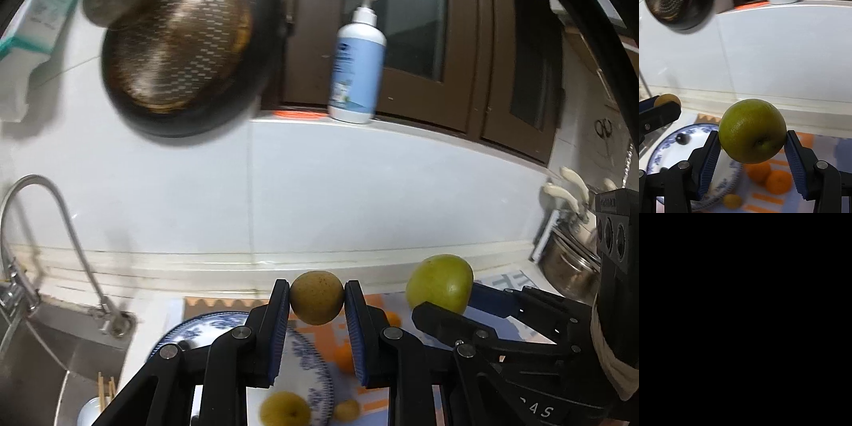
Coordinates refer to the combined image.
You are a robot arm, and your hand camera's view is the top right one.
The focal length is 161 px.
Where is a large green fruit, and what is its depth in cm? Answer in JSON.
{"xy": [752, 131], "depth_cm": 9.3}
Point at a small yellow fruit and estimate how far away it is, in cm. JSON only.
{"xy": [732, 201], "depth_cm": 19.8}
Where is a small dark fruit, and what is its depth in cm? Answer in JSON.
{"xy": [682, 138], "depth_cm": 32.8}
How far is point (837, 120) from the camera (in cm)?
29.4
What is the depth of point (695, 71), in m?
0.39
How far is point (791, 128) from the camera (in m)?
0.33
